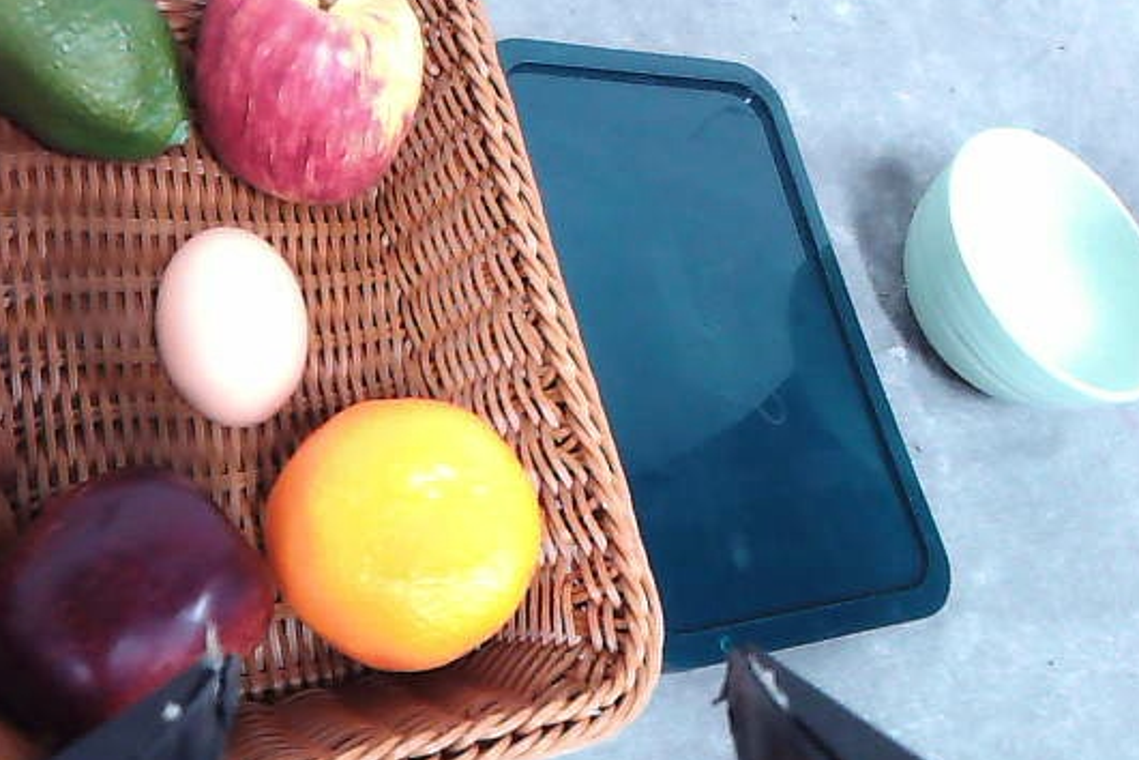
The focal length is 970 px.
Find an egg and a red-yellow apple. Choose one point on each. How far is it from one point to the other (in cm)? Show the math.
Egg: at (232, 327), depth ≈ 27.8 cm
Red-yellow apple: at (309, 69), depth ≈ 28.6 cm
Difference across the image ≈ 7.9 cm
Depth difference = 28.6 − 27.8 = 0.8 cm
Straight-line distance = √(difference across the image² + depth difference²) = √(7.9² + 0.8²) = 7.9 cm
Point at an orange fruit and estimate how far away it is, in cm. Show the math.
Pixel: (402, 531)
Edges: (309, 436), (501, 628)
Span in pixels = √((501 − 309)² + (628 − 436)²) = 272 px
Physical span ≈ 7.4 cm
Depth = focal length × physical span / span in pixels = 970 × 7.4 / 272 = 26.4 cm
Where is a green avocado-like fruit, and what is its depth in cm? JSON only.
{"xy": [54, 33], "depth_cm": 27.6}
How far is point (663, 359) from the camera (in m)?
0.40
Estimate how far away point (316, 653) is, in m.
0.29
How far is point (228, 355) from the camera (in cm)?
27.7
